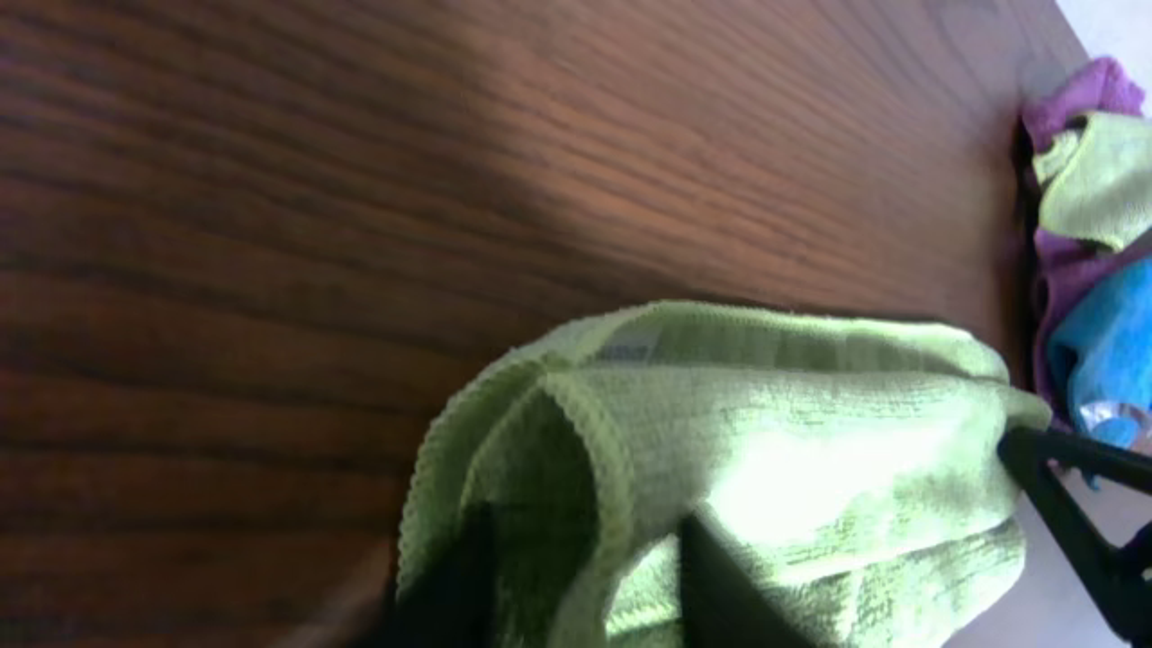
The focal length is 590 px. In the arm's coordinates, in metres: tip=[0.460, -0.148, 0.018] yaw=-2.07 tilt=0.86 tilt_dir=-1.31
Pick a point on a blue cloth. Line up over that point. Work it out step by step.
Blue cloth: pixel (1102, 341)
Going straight down, the gripper lands at: (569, 530)
Gap right in the picture: about 0.356 m
Gap up in the picture: about 0.048 m
Picture right, in the arm's axes = (cos(yaw), sin(yaw)) = (cos(-2.07), sin(-2.07)) = (-0.479, -0.878)
Picture up, in the arm's axes = (-sin(yaw), cos(yaw)) = (0.878, -0.479)
Move = gap right * picture right + gap up * picture up = 0.356 * (-0.479, -0.878) + 0.048 * (0.878, -0.479) = (-0.128, -0.336) m
Goal = tip + move = (0.460, -0.148) + (-0.128, -0.336) = (0.332, -0.484) m
Distance to move = sqrt((-0.128)^2 + (-0.336)^2) = 0.360 m
Lined up already (within 0.02 m)? 0.360 >= 0.02, so no
